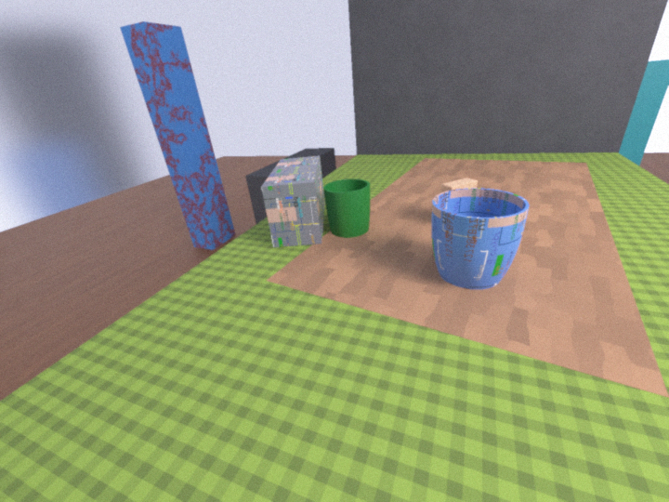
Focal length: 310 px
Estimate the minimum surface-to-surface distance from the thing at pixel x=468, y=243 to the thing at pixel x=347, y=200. 4.6 inches.
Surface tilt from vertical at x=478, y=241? 2°.
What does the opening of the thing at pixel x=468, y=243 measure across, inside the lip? 3.3 inches.
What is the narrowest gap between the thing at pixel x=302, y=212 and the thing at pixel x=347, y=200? 0.3 inches.
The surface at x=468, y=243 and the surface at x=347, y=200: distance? 7.3 inches.
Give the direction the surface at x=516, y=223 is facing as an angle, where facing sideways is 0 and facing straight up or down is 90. 1°.
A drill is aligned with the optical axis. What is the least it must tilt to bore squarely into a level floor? 62°.
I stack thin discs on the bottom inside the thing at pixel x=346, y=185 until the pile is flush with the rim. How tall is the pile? 2.5 inches.
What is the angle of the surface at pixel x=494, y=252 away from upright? 4°.
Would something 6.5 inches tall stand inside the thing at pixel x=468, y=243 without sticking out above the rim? No.
